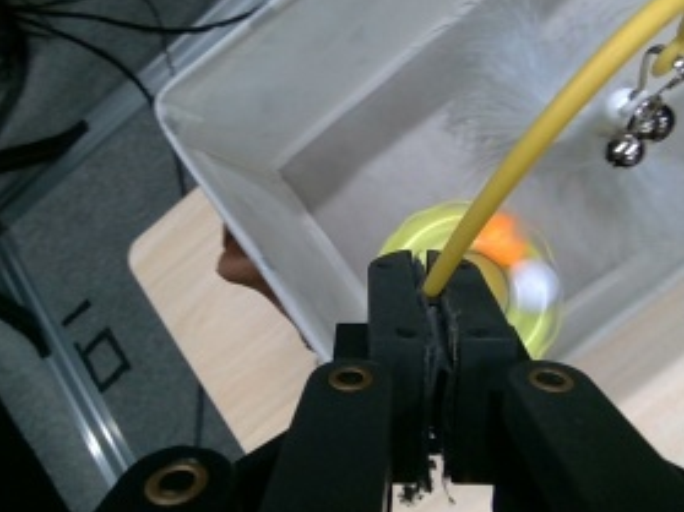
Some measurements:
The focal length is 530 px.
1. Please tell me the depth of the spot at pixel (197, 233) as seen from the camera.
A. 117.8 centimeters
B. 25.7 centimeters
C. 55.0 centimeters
C
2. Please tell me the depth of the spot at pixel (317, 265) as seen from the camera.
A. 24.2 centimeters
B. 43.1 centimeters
B
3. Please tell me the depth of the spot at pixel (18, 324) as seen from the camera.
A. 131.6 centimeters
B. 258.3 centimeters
A
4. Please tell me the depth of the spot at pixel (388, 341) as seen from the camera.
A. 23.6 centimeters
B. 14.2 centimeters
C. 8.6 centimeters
C
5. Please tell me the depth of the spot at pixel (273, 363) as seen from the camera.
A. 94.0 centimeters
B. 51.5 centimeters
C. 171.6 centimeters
B
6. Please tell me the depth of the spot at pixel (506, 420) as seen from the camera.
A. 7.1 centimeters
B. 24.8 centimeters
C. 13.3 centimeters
A
